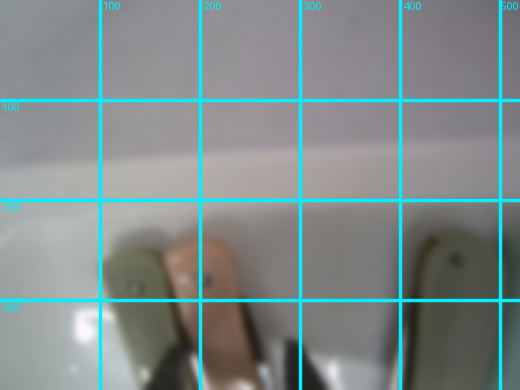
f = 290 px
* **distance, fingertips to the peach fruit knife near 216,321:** 0.6 in
